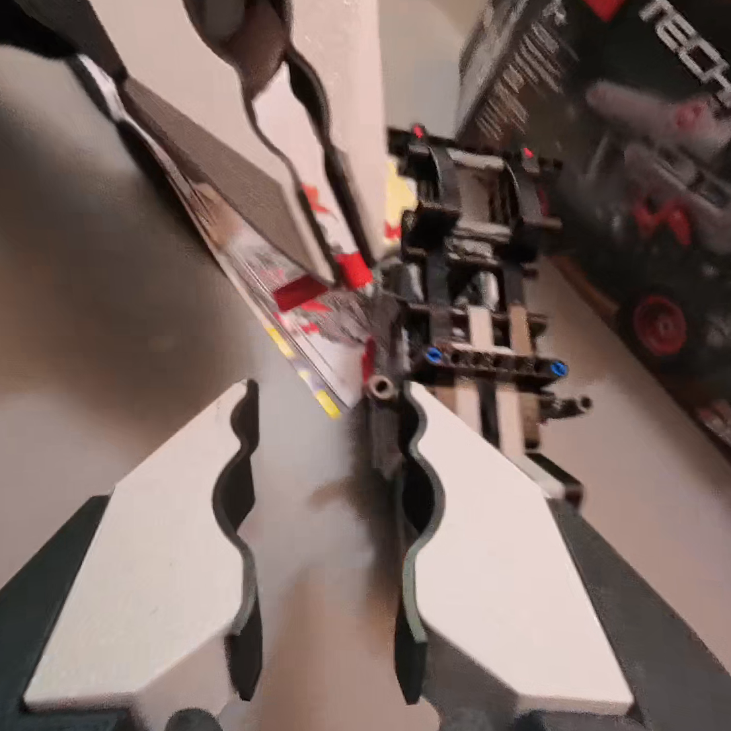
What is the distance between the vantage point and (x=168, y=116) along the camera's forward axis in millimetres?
129

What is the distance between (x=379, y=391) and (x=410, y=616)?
120 millimetres

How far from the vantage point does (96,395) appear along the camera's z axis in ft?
0.722

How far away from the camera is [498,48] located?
0.324 meters

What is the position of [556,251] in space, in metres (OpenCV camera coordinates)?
(0.112, -0.064, 0.338)

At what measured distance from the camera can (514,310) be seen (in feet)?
0.674

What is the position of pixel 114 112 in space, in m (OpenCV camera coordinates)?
(-0.130, -0.126, 0.283)

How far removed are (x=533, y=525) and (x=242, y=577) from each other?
0.047 m

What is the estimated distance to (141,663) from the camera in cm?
5.9

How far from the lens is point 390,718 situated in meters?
0.199

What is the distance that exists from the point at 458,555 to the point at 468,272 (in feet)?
0.482

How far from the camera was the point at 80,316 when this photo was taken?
23.4 cm

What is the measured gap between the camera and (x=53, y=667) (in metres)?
0.058

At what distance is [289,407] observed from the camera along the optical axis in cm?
24.7

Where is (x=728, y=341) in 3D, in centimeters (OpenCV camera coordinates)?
(18.4, -0.9, 29.0)

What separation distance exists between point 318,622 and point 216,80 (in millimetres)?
189
